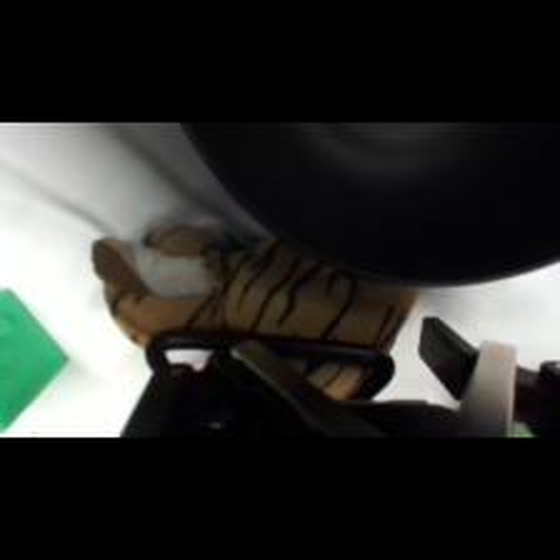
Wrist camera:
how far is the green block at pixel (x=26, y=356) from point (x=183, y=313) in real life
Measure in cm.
It comes to 11 cm.
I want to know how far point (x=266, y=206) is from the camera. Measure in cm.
Somewhere near 10 cm.
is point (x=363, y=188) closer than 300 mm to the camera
Yes
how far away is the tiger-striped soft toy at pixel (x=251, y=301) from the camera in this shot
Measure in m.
Looks like 0.12 m.
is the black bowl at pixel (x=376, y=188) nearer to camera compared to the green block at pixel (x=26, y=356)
Yes
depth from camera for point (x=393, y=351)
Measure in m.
0.19 m.
